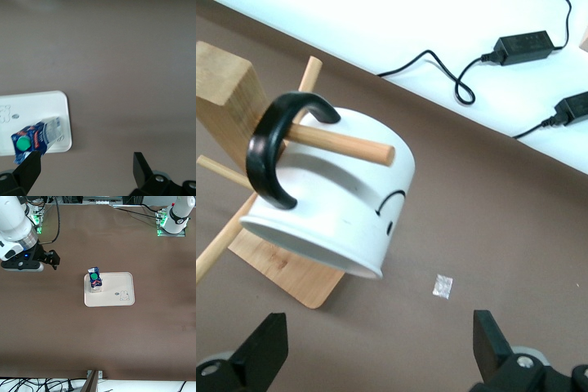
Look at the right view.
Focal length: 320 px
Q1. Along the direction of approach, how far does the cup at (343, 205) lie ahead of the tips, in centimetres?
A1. Approx. 1.2 centimetres.

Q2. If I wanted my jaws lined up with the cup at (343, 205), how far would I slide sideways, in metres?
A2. 0.021 metres left to line up with the cup at (343, 205).

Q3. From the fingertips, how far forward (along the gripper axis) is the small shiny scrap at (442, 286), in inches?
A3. Close to 11.1 inches.

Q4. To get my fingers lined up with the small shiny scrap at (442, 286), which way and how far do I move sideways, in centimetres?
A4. 6.8 centimetres right or so.

